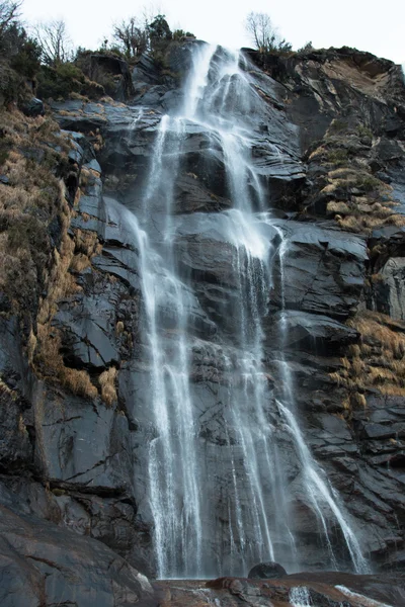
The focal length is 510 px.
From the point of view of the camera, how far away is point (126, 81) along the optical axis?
1278 inches

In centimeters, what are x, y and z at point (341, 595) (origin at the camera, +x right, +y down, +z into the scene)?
(270, 566, 991)

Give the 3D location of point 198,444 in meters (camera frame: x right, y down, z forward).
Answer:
(-0.10, 4.02, 14.54)

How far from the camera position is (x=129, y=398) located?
564 inches

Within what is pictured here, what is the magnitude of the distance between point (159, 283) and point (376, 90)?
88.0ft

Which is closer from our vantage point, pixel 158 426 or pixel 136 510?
pixel 136 510

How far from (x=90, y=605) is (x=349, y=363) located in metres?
13.6

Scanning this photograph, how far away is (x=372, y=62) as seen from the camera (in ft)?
127

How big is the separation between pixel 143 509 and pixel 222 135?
21.1 m

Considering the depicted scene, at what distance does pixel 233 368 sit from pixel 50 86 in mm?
19527

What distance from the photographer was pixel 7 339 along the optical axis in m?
10.4

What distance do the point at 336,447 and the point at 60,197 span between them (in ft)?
38.0

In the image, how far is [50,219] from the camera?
1440cm

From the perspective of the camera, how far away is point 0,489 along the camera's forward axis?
8648 millimetres

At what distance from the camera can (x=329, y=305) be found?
19672mm

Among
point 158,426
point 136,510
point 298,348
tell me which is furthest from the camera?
point 298,348

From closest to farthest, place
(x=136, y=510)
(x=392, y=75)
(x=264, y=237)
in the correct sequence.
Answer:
(x=136, y=510) < (x=264, y=237) < (x=392, y=75)

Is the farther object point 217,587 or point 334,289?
point 334,289

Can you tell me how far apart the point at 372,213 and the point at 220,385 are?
12747 millimetres

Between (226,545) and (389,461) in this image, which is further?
(389,461)

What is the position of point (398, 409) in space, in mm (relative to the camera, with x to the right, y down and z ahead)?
(6642, 3587, 17328)

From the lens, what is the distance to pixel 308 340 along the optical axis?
1845 cm

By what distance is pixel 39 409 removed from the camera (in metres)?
11.5
